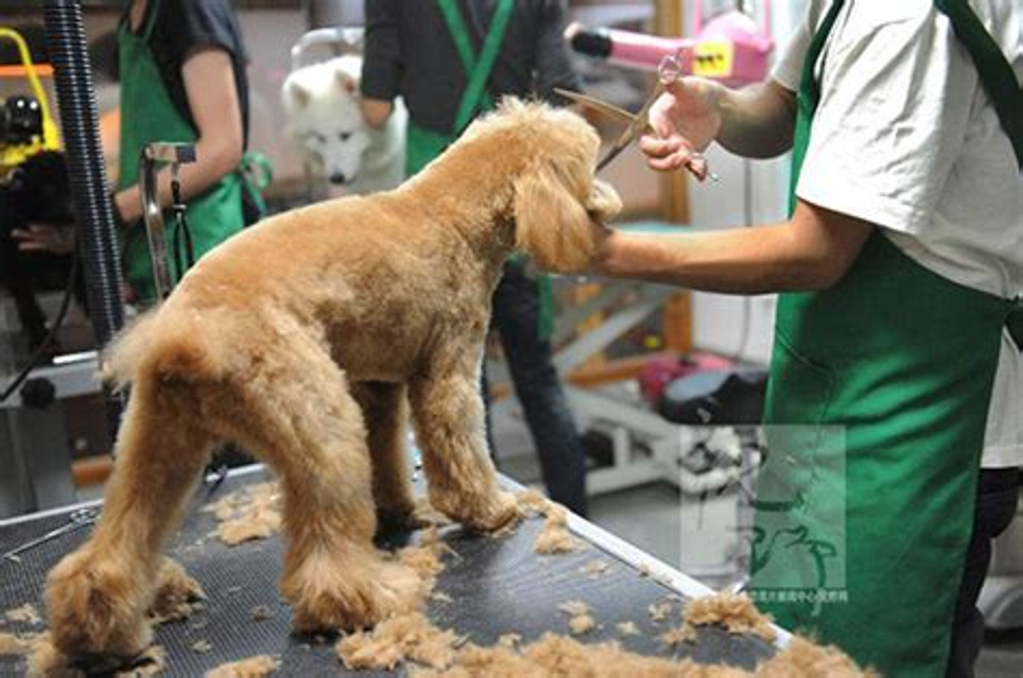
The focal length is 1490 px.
camera to the scissors located at (635,117) distance pls
Round it. Answer: 1.6 m.
camera distance: pixel (175,83) less than pixel (803,504)? Yes or no? Answer: No.
is the camera less than 3.1 m away from pixel (460,299)
Yes or no? Answer: Yes.
Please give distance of pixel (380,266) from the scissors located at (635,117). Round it. Answer: 0.3 m.
the depth at pixel (380,266)? Round it. Answer: 1.5 m.
